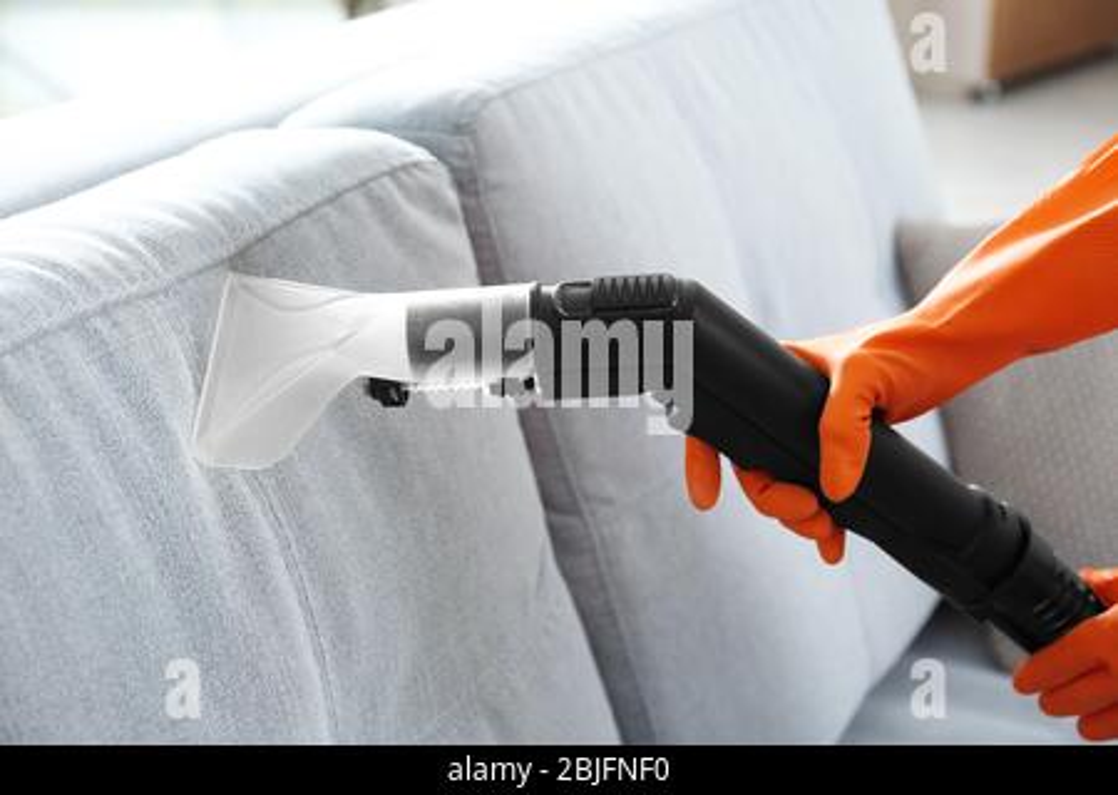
[INFO] the vacuum cleaner nozzle near (321, 356) / the black plastic handle near (893, 480) distance (cm): 31
[INFO] the spot at pixel (500, 334) / the spot at pixel (758, 234) distance (cm): 55
[INFO] the spot at pixel (115, 426) / the spot at pixel (78, 590) distance (cm): 9
[INFO] greater camera distance (the black plastic handle near (893, 480), the spot at pixel (758, 234)): spot at pixel (758, 234)
[INFO] the vacuum cleaner nozzle near (321, 356) camera range (cm): 112
[INFO] range to the spot at pixel (115, 426) (cm): 104
[INFO] the spot at pixel (78, 590) depth (from camera) (cm): 99
[INFO] the spot at pixel (500, 334) depth value (cm): 107
